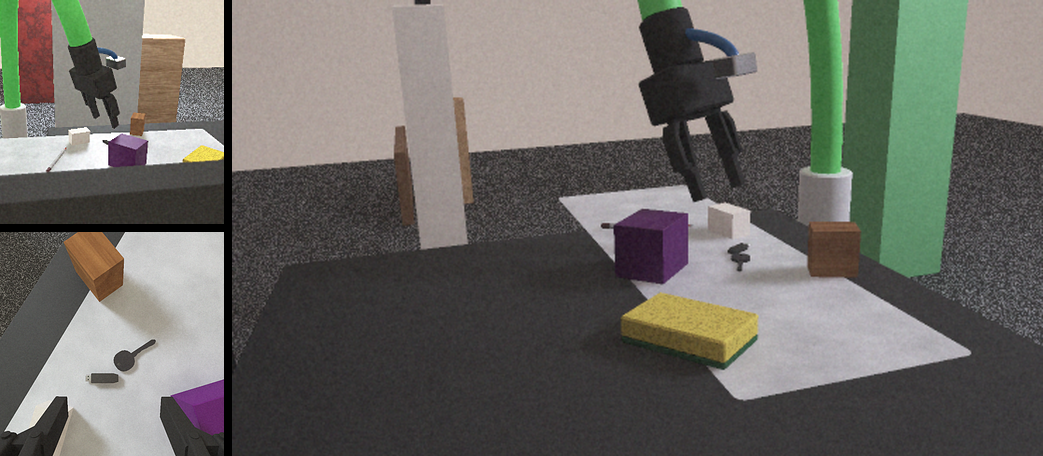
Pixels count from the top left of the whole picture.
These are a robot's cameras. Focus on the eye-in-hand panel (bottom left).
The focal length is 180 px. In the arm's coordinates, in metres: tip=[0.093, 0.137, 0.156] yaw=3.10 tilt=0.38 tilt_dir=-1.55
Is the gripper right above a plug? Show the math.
Plug: pixel (102, 377)
Where the gripper would land: (115, 394)
Error right in the image: about -0.016 m
Error up in the image: about 0.019 m
Image right, in the arm's axes = (cos(yaw), sin(yaw)) = (cos(3.10), sin(3.10)) = (-0.999, 0.042)
Image up, in the arm's axes = (-sin(yaw), cos(yaw)) = (-0.042, -0.999)
Move = error right * image right + error up * image up = -0.016 * (-0.999, 0.042) + 0.019 * (-0.042, -0.999) = (0.015, -0.020) m
Target = tip + move = (0.093, 0.137) + (0.015, -0.020) = (0.108, 0.117) m
Distance to move = sqrt(0.015^2 + (-0.020)^2) = 0.025 m
Lined up (within 0.02 m)? 0.025 >= 0.02, so no
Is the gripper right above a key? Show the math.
Key: pixel (129, 356)
Where the gripper would land: (115, 394)
Error right in the image: about 0.016 m
Error up in the image: about 0.044 m
Image right, in the arm's axes = (cos(yaw), sin(yaw)) = (cos(3.10), sin(3.10)) = (-0.999, 0.042)
Image up, in the arm's axes = (-sin(yaw), cos(yaw)) = (-0.042, -0.999)
Move = error right * image right + error up * image up = 0.016 * (-0.999, 0.042) + 0.044 * (-0.042, -0.999) = (-0.018, -0.043) m
Target = tip + move = (0.093, 0.137) + (-0.018, -0.043) = (0.075, 0.094) m
Distance to move = sqrt((-0.018)^2 + (-0.043)^2) = 0.047 m
Lined up (within 0.02 m)? 0.047 >= 0.02, so no
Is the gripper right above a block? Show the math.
Block: pixel (96, 262)
Where the gripper would land: (115, 394)
Error right in the image: about -0.018 m
Error up in the image: about 0.133 m
Image right, in the arm's axes = (cos(yaw), sin(yaw)) = (cos(3.10), sin(3.10)) = (-0.999, 0.042)
Image up, in the arm's axes = (-sin(yaw), cos(yaw)) = (-0.042, -0.999)
Move = error right * image right + error up * image up = -0.018 * (-0.999, 0.042) + 0.133 * (-0.042, -0.999) = (0.012, -0.134) m
Target = tip + move = (0.093, 0.137) + (0.012, -0.134) = (0.105, 0.003) m
Distance to move = sqrt(0.012^2 + (-0.134)^2) = 0.135 m
Lined up (within 0.02 m)? 0.135 >= 0.02, so no
